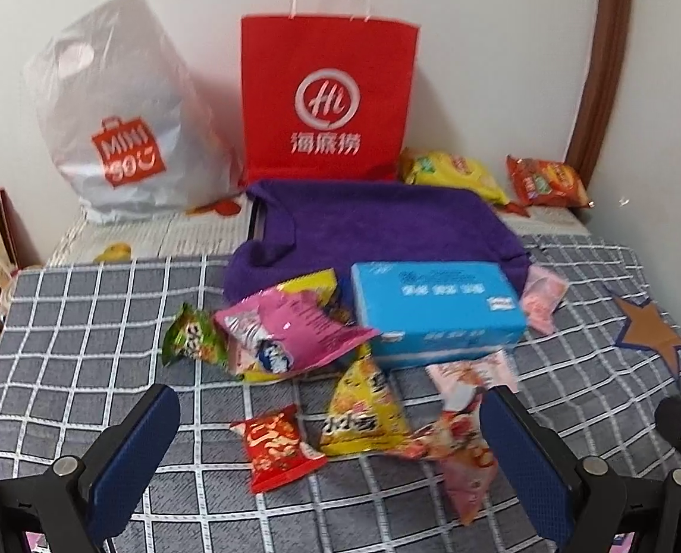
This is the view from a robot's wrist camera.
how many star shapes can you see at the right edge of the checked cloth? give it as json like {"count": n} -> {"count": 1}
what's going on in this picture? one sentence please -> a robot gripper is reaching over a table with a checked cloth, where colorful snack packets, a blue pack and a purple cloth are laid out in front of some shopping bags.
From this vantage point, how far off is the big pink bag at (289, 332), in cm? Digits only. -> 25.2
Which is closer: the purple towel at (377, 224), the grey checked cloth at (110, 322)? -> grey checked cloth
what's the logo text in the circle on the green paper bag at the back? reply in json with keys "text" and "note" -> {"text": "Hi", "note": "the paper bag with the circle logo is red, not green"}
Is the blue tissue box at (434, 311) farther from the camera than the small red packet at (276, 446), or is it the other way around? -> blue tissue box
